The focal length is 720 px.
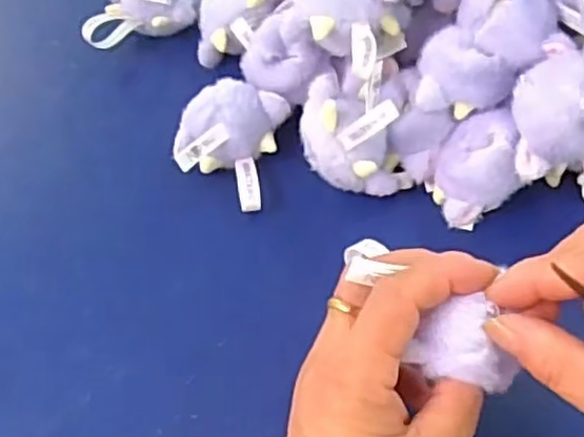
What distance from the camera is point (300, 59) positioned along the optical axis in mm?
444

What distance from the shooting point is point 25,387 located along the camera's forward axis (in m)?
0.376

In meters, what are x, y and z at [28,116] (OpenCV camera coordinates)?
(-0.184, -0.071, 0.506)

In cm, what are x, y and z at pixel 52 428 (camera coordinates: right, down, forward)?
(-12.3, 10.8, 36.4)

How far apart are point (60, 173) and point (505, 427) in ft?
1.030

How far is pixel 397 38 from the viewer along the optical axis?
43.8cm

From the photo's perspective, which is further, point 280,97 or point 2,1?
point 2,1

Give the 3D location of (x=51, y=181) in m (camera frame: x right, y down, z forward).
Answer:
(-0.156, -0.024, 0.466)

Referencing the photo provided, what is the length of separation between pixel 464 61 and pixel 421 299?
0.181 m

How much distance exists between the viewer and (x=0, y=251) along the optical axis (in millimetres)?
431

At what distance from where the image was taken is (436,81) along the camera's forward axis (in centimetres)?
40.7

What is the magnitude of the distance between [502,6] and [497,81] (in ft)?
0.130

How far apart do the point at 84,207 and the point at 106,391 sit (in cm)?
13.0

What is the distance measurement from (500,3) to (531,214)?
0.393 feet

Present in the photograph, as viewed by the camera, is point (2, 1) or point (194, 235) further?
point (2, 1)

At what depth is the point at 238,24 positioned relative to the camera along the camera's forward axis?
487 millimetres

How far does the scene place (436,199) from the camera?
0.425 metres

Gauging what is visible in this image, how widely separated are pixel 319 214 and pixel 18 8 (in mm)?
321

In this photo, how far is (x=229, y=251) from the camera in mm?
419

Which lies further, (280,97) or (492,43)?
(280,97)

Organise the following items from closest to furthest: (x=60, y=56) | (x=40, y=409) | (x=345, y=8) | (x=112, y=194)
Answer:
(x=40, y=409)
(x=345, y=8)
(x=112, y=194)
(x=60, y=56)

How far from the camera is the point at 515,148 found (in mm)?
391

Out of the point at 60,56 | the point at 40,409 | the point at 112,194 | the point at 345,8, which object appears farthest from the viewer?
the point at 60,56
